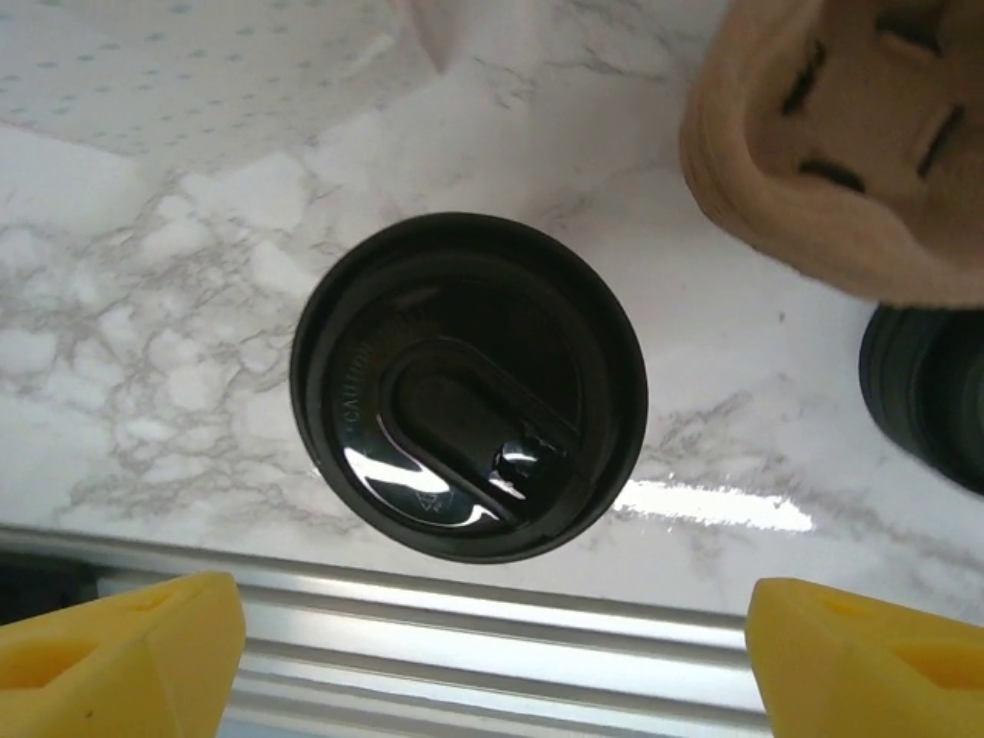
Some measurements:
A person stands opposite the camera, facing it. Is 'reach right from the takeout coffee' the right advice for getting the loose black lid?
A) yes
B) no
-> B)
Would the centre of the photo get closer to the tan cup carrier if the tan cup carrier were nudged slightly rightward?
A) yes
B) no
-> B)
If the gripper ignored the item closer to the image's bottom edge, which of the tan cup carrier or the takeout coffee would it pick?
A) the takeout coffee
B) the tan cup carrier
-> B)
Tearing strips off a print of this image starting at its top, which of the takeout coffee or the tan cup carrier is torn away first?
A) the tan cup carrier
B) the takeout coffee
-> A)
Poking the tan cup carrier so it moves toward the image's vertical centre line: left or right side?
A) left
B) right
-> B)
If a reach ended at the takeout coffee instead of the loose black lid, which way must the arm go to fix it, right or left?
A) left
B) right
-> B)
